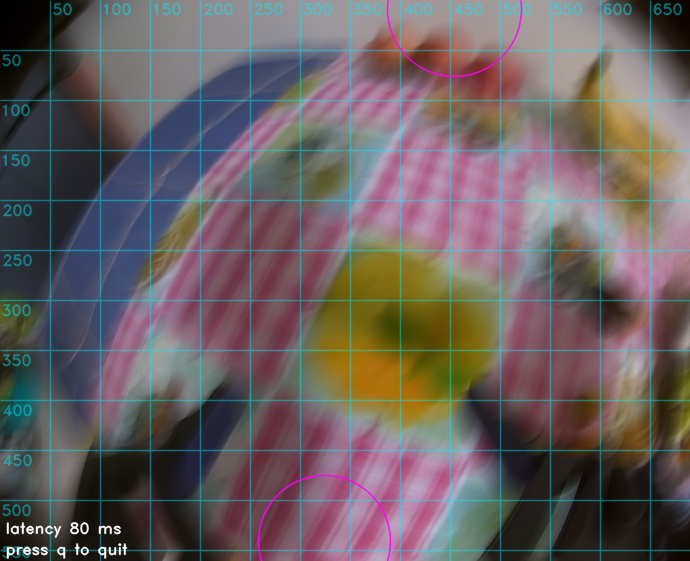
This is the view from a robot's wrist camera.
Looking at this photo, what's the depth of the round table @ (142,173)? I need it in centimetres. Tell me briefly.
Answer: About 24.7 cm from the camera.
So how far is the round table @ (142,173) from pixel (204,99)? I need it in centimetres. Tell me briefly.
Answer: Roughly 18.3 cm in a straight line.
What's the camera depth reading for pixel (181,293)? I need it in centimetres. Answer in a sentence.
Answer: It's roughly 17.7 cm from the lens.
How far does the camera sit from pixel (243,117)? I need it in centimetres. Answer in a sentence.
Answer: The camera is 25.3 cm from pixel (243,117).
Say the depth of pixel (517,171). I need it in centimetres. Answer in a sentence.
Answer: Pixel (517,171) sits about 18.7 cm away.
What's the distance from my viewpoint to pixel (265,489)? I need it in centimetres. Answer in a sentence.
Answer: It's roughly 12.8 cm from the lens.
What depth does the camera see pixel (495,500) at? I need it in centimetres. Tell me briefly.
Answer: 11.3 cm, roughly.
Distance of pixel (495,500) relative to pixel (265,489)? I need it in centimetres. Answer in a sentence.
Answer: The distance is about 14.5 cm.
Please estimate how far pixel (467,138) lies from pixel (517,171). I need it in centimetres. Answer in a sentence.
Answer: That's roughly 5.8 cm.
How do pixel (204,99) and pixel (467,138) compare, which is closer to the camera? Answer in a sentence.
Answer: Pixel (467,138) is closer.
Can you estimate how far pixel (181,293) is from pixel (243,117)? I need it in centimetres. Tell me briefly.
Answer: Around 23.8 cm.
